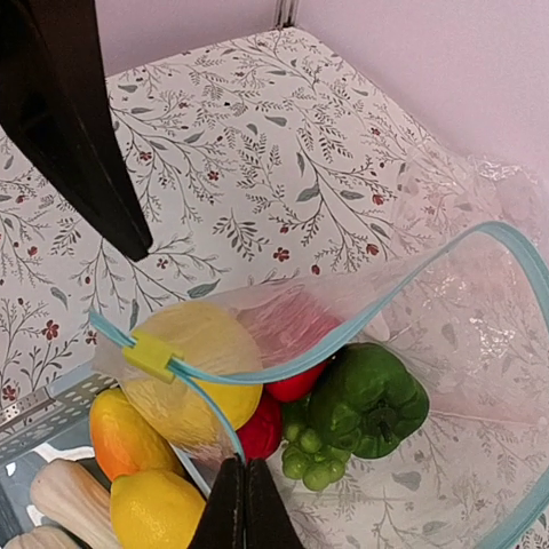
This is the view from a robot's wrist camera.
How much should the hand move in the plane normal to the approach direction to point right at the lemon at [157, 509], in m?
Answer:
Left 0.050 m, down 0.129 m.
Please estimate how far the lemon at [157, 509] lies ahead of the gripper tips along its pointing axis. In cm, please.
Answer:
Around 6.0 cm.
